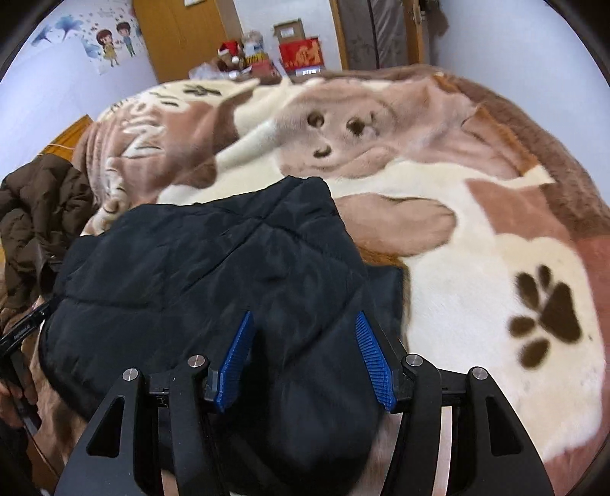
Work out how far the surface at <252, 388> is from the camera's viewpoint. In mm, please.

Roughly 109 millimeters

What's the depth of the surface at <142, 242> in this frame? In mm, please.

Roughly 168 millimeters

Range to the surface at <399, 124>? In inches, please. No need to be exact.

Roughly 14 inches

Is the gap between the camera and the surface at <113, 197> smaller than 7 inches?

No

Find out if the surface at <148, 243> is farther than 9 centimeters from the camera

Yes

